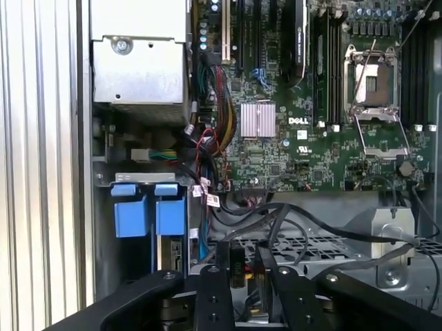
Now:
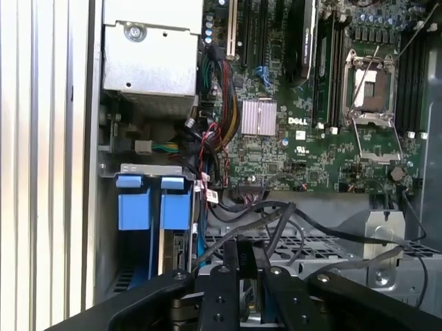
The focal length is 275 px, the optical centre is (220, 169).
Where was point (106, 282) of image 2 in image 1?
[110, 290]
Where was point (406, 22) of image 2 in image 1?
[406, 12]
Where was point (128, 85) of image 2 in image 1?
[118, 96]
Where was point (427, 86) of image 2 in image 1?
[433, 76]
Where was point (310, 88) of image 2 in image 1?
[309, 87]
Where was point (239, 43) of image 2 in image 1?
[234, 47]
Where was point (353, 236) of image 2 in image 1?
[359, 236]
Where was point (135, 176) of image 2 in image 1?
[130, 184]
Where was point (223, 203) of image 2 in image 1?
[227, 207]
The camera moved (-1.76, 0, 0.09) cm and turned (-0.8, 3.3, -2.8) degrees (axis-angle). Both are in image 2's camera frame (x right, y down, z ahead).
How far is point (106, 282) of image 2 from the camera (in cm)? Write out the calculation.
Same point in image 1: (110, 290)
Lens distortion: small
Without the rotation = (110, 290) rotated by (0.8, -3.3, 2.8) degrees = (86, 282)
Shift in x = 86 - 106 = -20 px
Pixels from centre = 86 - 220 = -134 px
Depth = (focal length × move right - pixels from centre × move ahead) / shift = (275 × (-1.76) - (-134) × 0.09) / (-20) = (-484 - (-12.06)) / (-20) = -471.94 / (-20) = 23.6 cm
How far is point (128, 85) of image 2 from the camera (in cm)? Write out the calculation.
Same point in image 1: (118, 96)
Lens distortion: small
Without the rotation = (118, 96) rotated by (0.8, -3.3, 2.8) degrees = (103, 85)
Shift in x = 103 - 128 = -25 px
Pixels from centre = 103 - 220 = -117 px
Depth = (focal length × move right - pixels from centre × move ahead) / shift = (275 × (-1.76) - (-117) × 0.09) / (-25) = (-484 - (-10.53)) / (-25) = -473.47 / (-25) = 18.9 cm
